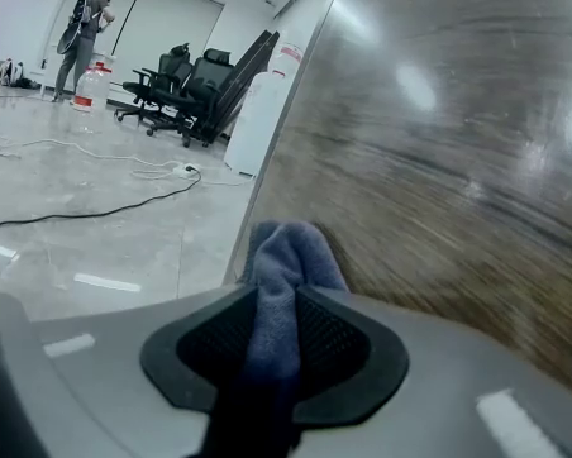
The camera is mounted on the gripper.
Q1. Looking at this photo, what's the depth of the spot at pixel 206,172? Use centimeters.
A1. 111.4cm.

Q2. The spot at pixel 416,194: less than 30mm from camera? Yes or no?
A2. No.

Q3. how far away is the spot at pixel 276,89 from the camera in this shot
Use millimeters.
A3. 1154mm.

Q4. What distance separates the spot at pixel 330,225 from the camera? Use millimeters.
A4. 109mm.

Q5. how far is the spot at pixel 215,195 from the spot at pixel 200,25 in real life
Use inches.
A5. 135.3in.

